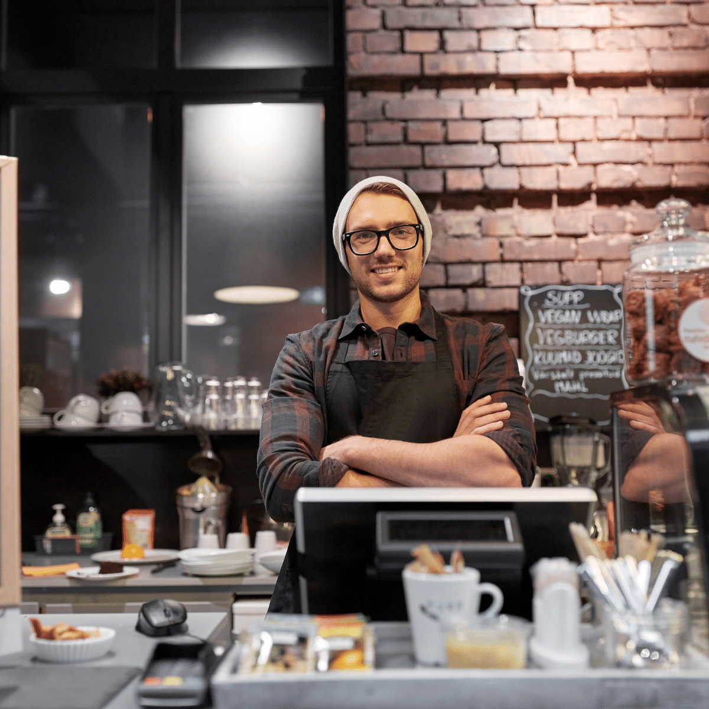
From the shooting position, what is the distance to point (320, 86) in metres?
3.34

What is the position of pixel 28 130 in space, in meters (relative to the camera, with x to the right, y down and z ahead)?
(-1.52, -1.05, 3.41)

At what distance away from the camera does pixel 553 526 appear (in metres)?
0.94

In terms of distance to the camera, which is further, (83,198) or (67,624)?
(83,198)

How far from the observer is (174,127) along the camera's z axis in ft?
11.0

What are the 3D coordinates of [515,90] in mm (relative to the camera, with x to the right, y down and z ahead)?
(661, -1083, 2992)

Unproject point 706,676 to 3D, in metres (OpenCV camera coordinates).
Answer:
(0.36, 0.33, 0.75)

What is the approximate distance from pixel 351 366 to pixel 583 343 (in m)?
1.50

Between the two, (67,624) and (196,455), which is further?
(196,455)

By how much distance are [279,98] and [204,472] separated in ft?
5.70

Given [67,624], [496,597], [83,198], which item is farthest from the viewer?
[83,198]

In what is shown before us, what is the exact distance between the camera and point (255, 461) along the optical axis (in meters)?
3.02

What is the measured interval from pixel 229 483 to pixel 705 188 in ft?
7.48

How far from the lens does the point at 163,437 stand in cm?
302

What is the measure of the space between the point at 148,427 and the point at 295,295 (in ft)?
2.87

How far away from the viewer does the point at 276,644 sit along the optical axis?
0.82 m

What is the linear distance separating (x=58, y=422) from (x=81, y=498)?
0.35 m

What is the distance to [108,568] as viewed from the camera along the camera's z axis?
8.03ft

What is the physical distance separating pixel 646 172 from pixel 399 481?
209 centimetres

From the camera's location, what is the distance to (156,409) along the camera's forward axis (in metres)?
2.95

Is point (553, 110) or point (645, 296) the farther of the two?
point (553, 110)

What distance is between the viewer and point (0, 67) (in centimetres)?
340

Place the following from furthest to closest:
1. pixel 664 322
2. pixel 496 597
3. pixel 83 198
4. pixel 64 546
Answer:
pixel 83 198 > pixel 64 546 > pixel 664 322 > pixel 496 597
